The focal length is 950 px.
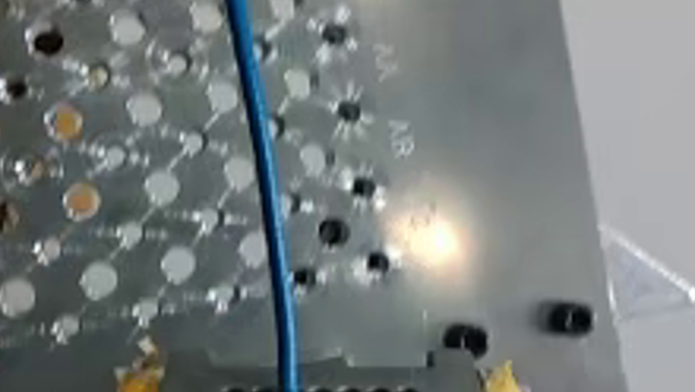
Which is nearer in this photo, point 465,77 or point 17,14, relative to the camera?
point 17,14

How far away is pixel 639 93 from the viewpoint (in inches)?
11.06

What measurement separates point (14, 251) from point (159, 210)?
36mm

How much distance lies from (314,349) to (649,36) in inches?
5.23

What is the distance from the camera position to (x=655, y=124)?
282mm

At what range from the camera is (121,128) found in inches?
9.18

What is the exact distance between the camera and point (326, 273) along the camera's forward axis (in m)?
0.243

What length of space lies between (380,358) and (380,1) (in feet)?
0.301

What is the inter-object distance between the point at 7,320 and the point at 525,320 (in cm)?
13.3

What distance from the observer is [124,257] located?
232 mm

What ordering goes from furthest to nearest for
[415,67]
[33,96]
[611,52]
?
[611,52]
[415,67]
[33,96]

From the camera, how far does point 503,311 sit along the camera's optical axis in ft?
0.830

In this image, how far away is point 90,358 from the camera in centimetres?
22.9

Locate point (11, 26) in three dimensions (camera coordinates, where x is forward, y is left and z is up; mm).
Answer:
(228, 80, 40)

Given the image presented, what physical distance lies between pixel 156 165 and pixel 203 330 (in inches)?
1.68

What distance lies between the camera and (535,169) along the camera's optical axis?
10.09 inches

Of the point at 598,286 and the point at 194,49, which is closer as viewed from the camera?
the point at 194,49

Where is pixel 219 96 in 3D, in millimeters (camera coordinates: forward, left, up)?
(239, 32, 25)

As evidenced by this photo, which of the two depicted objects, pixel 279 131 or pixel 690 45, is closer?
pixel 279 131

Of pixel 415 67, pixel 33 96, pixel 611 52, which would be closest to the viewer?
pixel 33 96

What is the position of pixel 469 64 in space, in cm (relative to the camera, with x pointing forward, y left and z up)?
(25.3, -3.2, 3.4)

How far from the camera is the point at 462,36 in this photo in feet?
0.831
